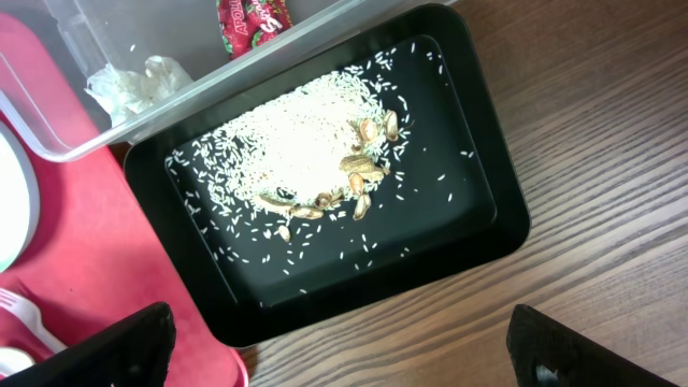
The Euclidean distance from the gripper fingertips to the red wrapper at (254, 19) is 9.5 inches.
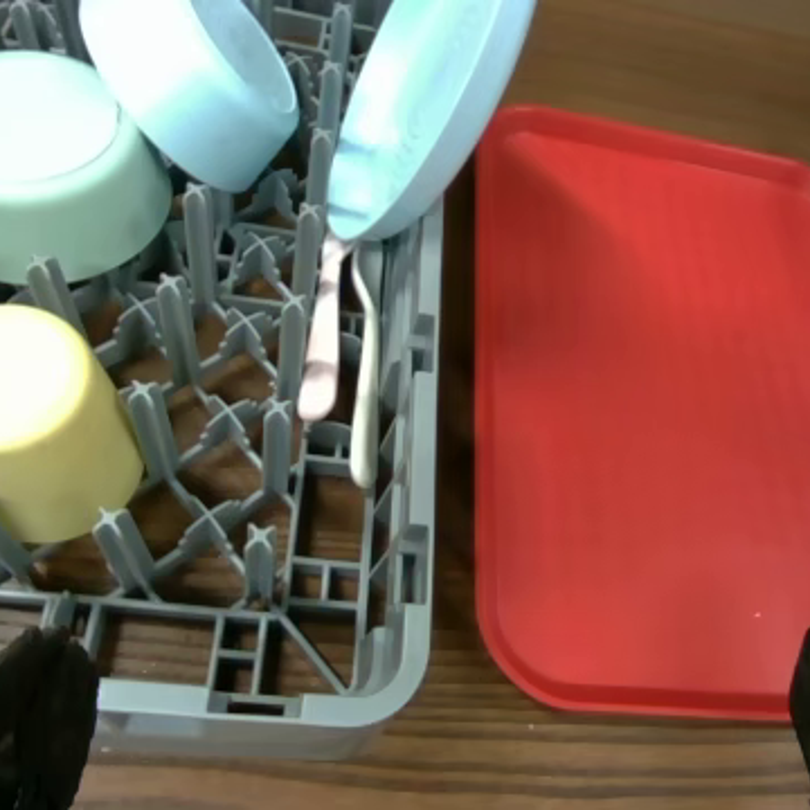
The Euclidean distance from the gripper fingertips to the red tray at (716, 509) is 14.2 inches.
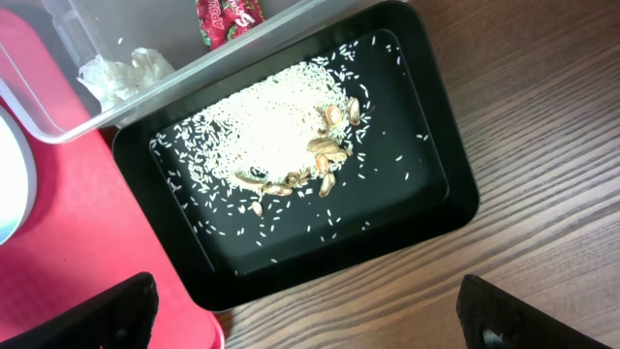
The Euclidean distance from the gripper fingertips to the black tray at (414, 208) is 8.9 inches.
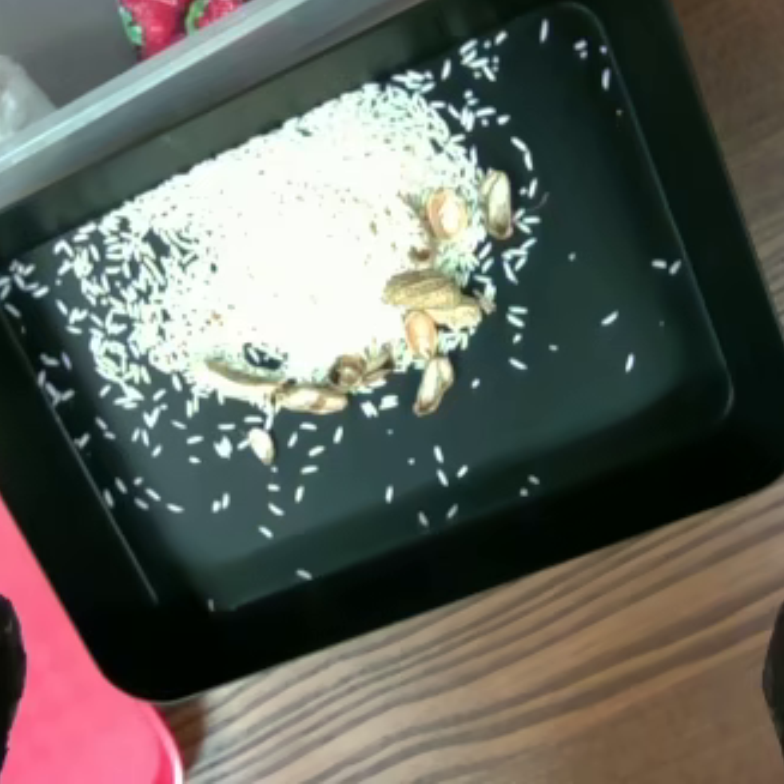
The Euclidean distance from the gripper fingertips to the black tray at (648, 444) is 8.8 inches.
